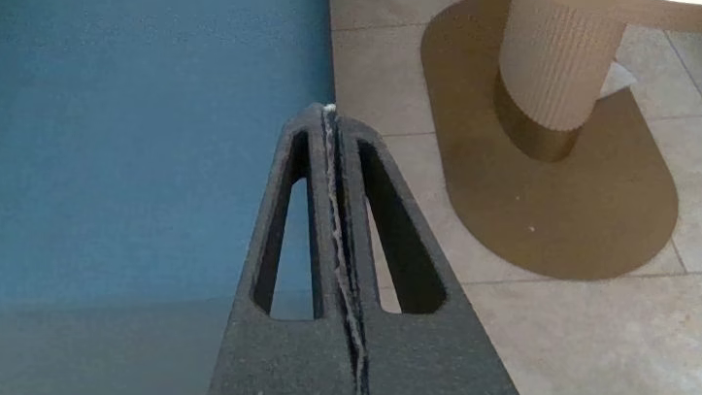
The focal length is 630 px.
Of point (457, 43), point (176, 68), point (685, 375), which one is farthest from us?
point (457, 43)

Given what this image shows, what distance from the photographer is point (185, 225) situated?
2.047 feet

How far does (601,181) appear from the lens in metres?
1.206

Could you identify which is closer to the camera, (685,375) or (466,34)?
(685,375)

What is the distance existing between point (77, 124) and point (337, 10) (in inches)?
36.56

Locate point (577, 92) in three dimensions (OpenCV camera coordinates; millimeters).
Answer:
(366, -175, 1096)

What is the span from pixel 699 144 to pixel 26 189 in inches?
46.30

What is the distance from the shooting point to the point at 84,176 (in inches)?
26.10

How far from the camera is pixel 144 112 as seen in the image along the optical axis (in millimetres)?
715

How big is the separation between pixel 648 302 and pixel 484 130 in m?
0.410

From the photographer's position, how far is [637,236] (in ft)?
3.747

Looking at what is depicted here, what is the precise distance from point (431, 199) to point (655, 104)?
503mm

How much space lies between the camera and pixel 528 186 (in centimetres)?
120.3

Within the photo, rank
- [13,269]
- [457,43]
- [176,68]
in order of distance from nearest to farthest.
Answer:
[13,269] → [176,68] → [457,43]

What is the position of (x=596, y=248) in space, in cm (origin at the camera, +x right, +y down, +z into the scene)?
(40.2, 8.3, 113.0)

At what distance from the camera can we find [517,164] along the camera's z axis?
1.232 meters

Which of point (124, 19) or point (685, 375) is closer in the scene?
point (124, 19)

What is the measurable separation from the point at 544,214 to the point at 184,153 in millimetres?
715

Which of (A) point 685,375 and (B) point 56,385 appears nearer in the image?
(B) point 56,385

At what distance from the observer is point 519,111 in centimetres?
119.5

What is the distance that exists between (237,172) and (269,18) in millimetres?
249

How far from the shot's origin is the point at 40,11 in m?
0.841

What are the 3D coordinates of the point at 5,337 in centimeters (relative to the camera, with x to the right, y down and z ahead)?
(-36.2, 14.7, 62.9)
